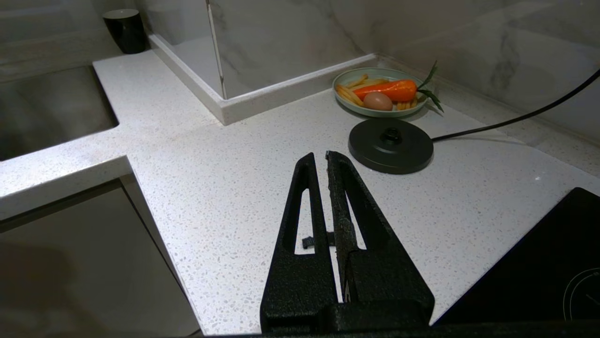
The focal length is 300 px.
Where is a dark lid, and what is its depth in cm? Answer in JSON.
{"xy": [390, 146], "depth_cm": 50.8}
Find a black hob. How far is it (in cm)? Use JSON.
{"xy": [540, 284], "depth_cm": 33.0}
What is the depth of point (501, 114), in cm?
56.4
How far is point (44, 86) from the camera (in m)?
0.799
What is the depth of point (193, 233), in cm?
39.7
